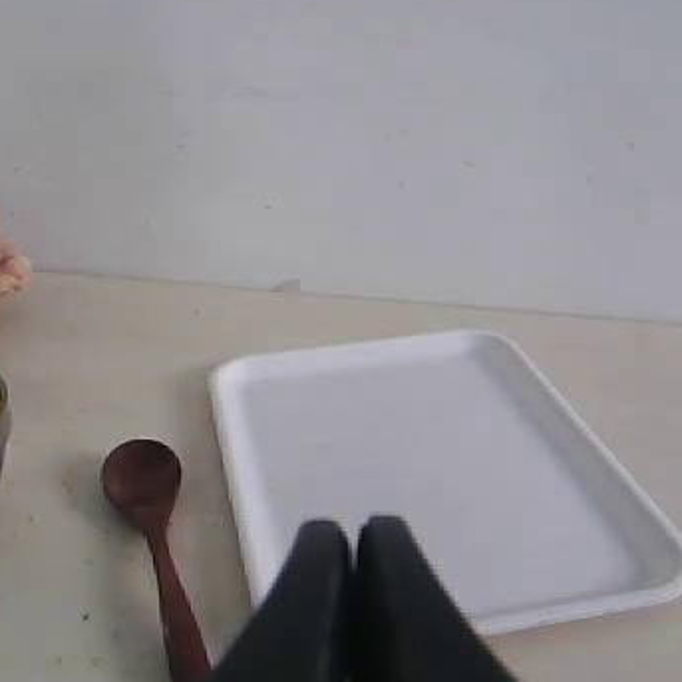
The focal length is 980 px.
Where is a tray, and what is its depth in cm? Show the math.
Pixel: (440, 428)
Endpoints: (235, 511), (620, 464)
Span in pixels = sqrt((620 - 235)^2 + (511 - 464)^2) = 388 px
Real span ≈ 20.1 cm
Depth = focal length * real span / span in pixels = 980 * 20.1 / 388 = 50.8 cm
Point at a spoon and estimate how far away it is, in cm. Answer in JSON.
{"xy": [140, 478], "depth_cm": 49.9}
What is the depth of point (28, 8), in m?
0.681
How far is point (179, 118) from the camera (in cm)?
69.5
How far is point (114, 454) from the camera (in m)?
0.515
